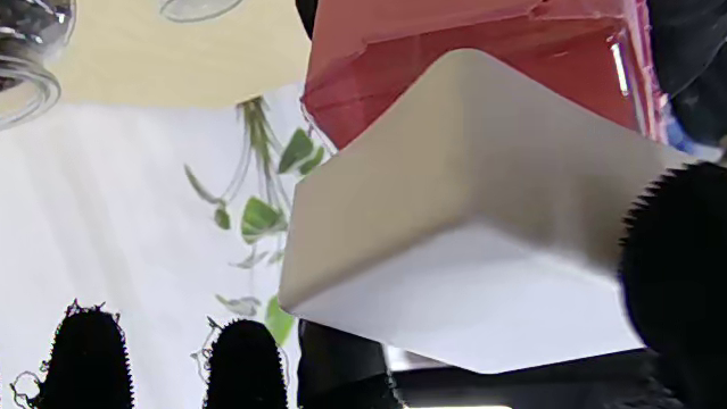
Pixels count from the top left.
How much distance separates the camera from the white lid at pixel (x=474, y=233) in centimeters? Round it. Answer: 8 centimetres
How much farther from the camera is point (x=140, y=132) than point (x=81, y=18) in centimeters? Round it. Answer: 34 centimetres
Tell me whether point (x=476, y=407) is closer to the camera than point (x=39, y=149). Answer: no
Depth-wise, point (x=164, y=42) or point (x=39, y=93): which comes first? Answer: point (x=39, y=93)
